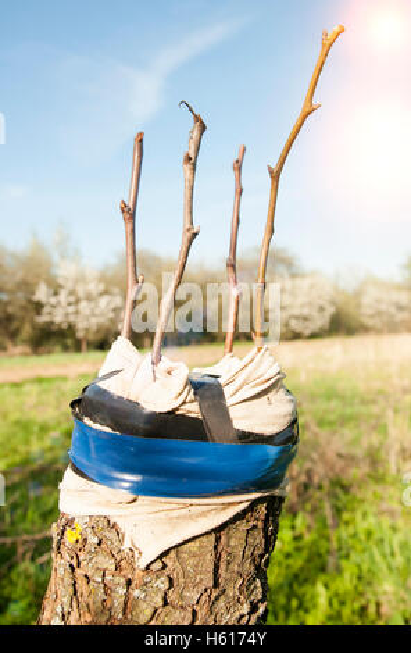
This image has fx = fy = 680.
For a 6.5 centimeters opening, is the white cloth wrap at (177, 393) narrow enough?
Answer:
no
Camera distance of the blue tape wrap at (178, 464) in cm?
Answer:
43.0
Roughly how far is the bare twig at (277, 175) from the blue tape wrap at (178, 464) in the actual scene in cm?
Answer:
20.8
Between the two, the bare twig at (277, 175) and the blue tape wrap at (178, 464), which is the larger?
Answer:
bare twig
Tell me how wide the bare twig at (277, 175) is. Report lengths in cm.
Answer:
0.7
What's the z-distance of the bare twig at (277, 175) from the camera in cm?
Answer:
47.0
